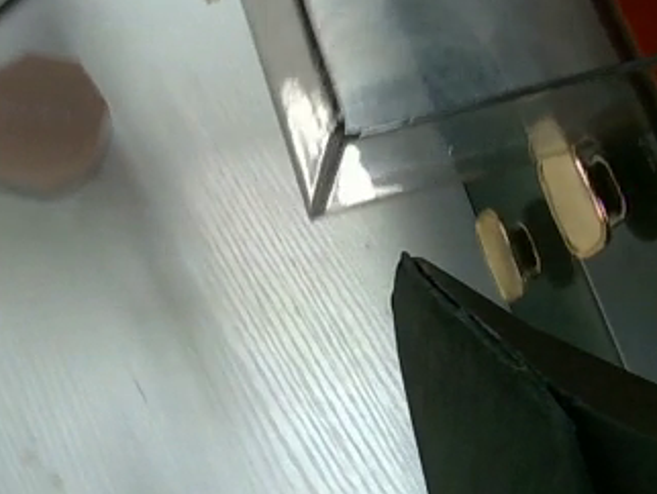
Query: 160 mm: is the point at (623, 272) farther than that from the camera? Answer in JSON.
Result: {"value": true}
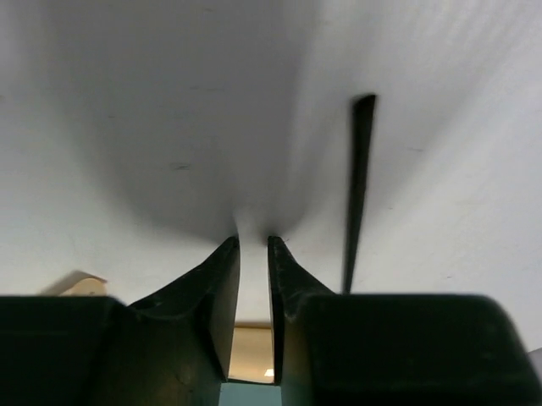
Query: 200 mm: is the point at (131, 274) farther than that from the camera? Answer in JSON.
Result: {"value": false}
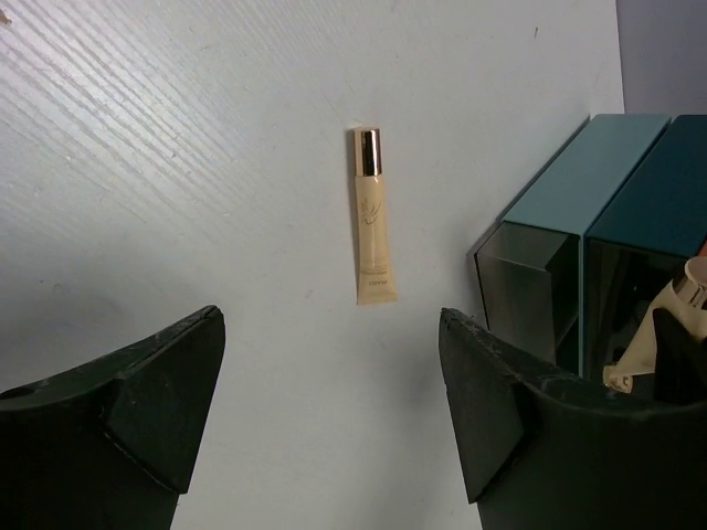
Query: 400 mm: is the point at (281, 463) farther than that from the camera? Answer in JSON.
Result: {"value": false}
